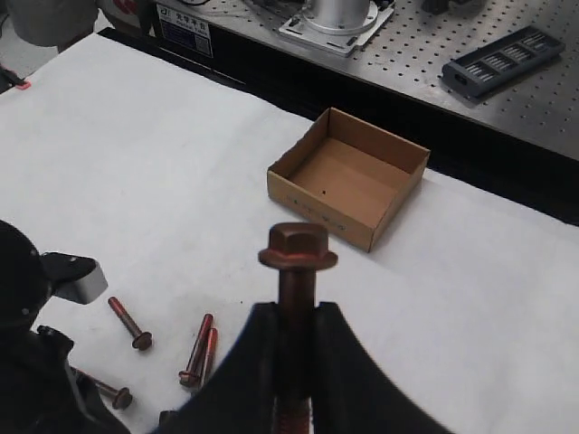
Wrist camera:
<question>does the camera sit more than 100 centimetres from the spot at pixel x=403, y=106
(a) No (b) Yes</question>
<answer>(a) No</answer>
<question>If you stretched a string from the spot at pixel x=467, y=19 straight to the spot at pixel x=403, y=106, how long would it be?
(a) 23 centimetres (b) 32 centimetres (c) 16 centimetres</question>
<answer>(a) 23 centimetres</answer>
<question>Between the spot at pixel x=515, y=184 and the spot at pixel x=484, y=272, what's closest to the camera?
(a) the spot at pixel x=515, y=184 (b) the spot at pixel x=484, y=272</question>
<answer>(b) the spot at pixel x=484, y=272</answer>
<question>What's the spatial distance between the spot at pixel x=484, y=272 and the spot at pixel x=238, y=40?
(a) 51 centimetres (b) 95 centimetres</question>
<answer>(a) 51 centimetres</answer>
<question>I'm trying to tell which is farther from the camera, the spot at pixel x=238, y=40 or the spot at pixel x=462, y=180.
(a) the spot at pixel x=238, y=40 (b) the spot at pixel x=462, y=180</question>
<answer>(a) the spot at pixel x=238, y=40</answer>
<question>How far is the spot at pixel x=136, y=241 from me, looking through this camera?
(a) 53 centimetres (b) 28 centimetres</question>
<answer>(a) 53 centimetres</answer>
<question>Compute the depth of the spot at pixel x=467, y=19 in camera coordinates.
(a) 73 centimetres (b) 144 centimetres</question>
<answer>(a) 73 centimetres</answer>
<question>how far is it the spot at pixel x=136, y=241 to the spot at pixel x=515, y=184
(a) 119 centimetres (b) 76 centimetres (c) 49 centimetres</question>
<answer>(c) 49 centimetres</answer>
